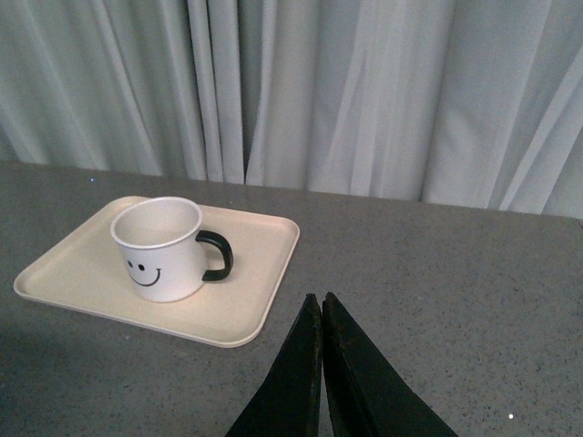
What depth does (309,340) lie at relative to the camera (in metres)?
0.08

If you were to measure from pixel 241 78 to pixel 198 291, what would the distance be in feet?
1.07

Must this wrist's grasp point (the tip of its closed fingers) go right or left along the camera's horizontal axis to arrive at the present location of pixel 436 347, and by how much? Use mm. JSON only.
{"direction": "right", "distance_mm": 136}

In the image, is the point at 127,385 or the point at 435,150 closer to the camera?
the point at 127,385

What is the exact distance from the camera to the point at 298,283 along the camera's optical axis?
43.5 cm

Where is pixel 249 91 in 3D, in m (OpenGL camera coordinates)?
(-0.065, 0.201, -0.554)

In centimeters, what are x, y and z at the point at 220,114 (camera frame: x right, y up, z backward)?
(-11.3, 17.3, -57.5)

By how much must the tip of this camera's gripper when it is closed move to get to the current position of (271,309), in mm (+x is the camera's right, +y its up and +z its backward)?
(-30, -73, -301)

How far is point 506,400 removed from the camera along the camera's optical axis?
0.31m

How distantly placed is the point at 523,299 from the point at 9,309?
576mm

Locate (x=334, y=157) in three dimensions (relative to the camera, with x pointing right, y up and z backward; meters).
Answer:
(0.067, 0.101, -0.564)

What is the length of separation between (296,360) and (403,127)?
530mm

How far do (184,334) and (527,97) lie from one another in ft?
1.60

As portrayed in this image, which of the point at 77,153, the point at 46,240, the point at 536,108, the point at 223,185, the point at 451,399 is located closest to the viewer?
the point at 451,399

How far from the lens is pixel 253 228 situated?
1.742ft

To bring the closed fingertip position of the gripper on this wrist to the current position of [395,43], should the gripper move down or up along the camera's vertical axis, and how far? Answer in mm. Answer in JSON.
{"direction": "up", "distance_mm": 252}

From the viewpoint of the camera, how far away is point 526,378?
0.33 m

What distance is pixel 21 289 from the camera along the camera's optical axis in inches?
16.59

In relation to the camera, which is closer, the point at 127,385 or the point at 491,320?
the point at 127,385

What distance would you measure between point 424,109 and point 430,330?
320 millimetres

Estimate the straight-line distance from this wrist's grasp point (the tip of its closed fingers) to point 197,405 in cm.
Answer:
26.2

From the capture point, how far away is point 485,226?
0.53 m

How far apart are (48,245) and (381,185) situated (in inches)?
19.70

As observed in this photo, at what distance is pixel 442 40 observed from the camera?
1.527ft

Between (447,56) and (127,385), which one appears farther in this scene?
(447,56)

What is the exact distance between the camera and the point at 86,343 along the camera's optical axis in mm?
361

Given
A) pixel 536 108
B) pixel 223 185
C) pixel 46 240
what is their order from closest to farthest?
pixel 536 108
pixel 46 240
pixel 223 185
